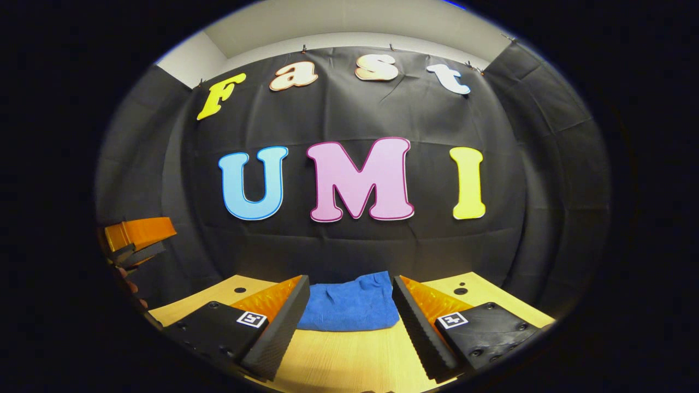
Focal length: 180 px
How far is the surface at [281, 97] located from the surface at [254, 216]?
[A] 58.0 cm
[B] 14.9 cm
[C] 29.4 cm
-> [A]
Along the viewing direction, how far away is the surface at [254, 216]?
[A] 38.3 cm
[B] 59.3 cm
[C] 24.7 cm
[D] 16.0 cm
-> [B]
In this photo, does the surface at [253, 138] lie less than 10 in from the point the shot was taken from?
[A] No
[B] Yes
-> [A]
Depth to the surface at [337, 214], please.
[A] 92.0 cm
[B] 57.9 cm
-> [B]
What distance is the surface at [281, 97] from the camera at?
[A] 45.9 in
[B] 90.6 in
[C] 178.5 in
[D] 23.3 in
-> [D]
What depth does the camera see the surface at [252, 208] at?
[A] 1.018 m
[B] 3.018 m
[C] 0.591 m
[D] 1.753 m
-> [C]
